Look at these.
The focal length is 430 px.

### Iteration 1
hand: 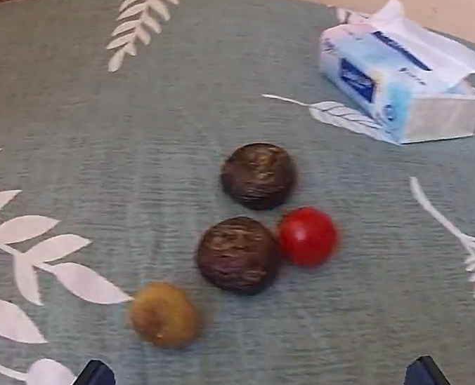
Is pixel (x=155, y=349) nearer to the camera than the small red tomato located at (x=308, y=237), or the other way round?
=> Pixel (x=155, y=349)

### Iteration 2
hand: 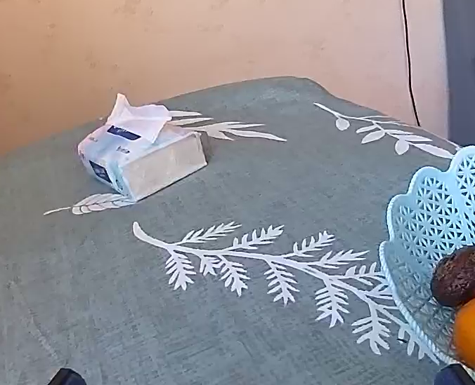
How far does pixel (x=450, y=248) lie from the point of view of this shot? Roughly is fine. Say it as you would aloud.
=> Two hundred fifty-one millimetres
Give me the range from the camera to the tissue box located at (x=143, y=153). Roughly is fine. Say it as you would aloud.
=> Four hundred seven millimetres
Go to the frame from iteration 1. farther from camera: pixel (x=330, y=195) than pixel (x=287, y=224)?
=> Yes
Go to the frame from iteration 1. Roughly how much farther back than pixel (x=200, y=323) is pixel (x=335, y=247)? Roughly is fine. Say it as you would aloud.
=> Twenty-seven millimetres
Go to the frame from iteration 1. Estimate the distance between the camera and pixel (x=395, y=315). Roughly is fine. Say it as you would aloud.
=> One hundred ninety-four millimetres
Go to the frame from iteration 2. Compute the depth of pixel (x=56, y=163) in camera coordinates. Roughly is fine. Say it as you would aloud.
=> Five hundred thirty millimetres
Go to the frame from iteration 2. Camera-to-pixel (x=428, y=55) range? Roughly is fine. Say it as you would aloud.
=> One thousand four hundred fifty-five millimetres
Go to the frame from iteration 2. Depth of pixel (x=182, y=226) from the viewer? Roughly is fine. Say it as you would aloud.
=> Three hundred sixty-one millimetres
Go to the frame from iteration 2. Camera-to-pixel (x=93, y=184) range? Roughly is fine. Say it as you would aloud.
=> Four hundred seventy-seven millimetres
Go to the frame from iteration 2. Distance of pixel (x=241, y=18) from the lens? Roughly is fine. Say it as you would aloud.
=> One thousand two hundred nine millimetres
